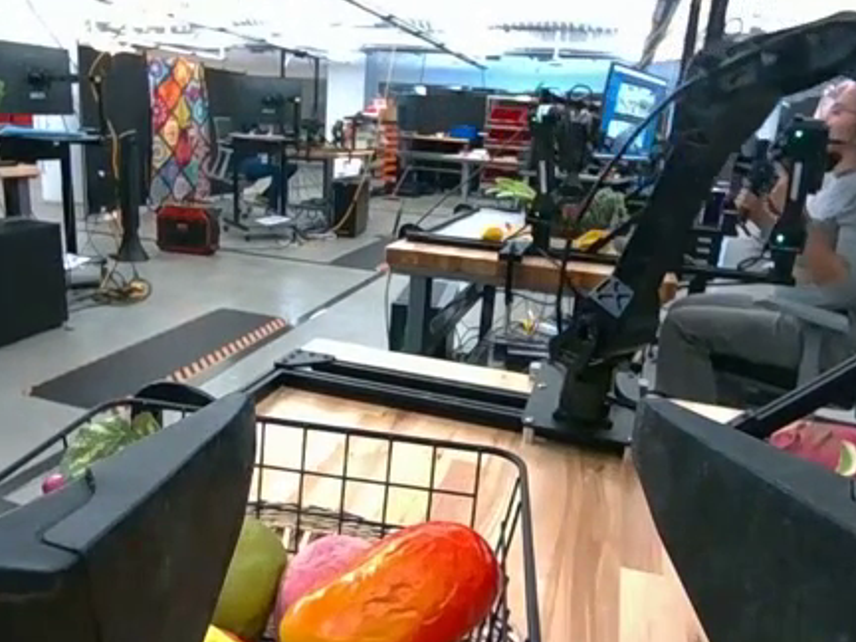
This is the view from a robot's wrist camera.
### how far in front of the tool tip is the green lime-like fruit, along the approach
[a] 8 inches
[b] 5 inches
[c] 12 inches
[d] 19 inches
[a]

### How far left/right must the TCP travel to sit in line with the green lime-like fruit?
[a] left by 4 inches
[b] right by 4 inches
[a]

